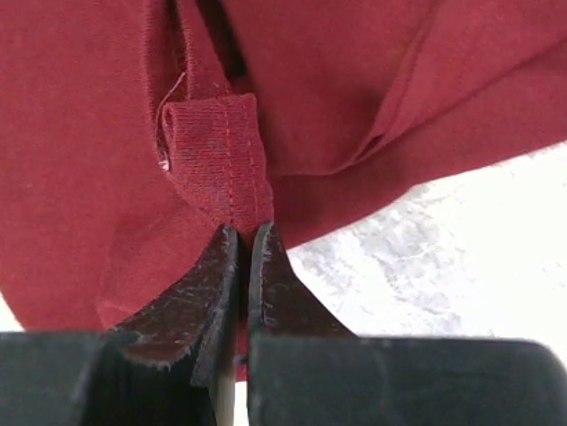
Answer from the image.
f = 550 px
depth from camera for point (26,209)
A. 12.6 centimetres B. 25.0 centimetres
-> B
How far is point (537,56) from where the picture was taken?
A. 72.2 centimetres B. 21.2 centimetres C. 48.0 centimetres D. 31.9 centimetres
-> B
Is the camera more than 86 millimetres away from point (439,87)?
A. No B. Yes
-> B
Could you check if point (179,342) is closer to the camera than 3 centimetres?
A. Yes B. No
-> B
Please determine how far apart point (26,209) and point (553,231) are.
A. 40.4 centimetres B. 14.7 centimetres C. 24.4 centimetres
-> C
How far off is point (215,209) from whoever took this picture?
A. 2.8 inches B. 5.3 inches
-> B
